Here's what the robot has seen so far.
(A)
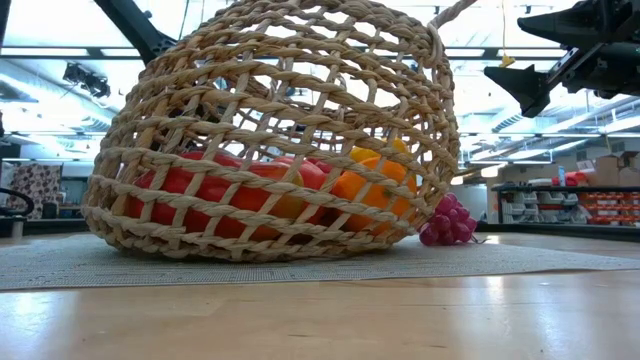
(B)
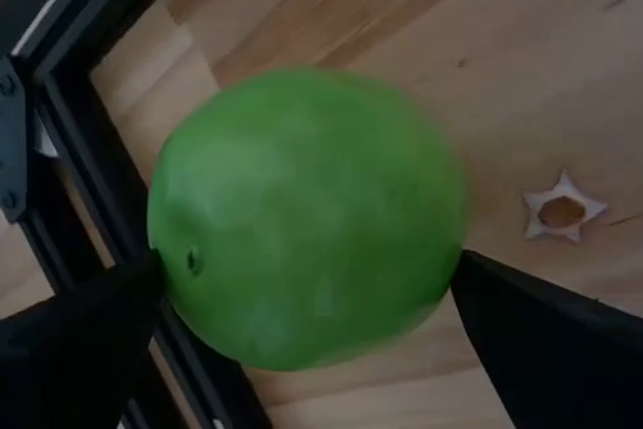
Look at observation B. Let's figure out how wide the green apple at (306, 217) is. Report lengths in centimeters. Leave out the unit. 7.4
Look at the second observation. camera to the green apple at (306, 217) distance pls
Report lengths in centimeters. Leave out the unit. 8.6
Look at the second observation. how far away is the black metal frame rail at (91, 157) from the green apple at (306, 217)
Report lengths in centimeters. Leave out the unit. 14.1
